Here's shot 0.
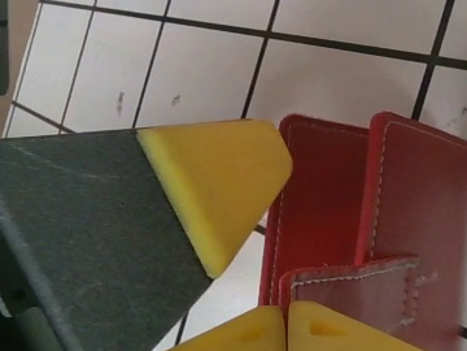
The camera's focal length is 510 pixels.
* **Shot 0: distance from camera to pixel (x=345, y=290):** 0.120 m.
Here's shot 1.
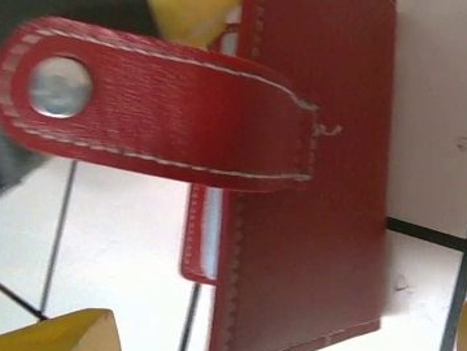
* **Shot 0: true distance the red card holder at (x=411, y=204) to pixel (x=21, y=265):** 0.109 m.
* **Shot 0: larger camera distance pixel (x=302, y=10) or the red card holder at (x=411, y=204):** Pixel (x=302, y=10).
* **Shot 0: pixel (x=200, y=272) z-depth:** 0.112 m.
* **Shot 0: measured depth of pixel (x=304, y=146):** 0.170 m.
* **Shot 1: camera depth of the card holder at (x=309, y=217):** 0.127 m.
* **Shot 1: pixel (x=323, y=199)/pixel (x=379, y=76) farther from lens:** Pixel (x=379, y=76).
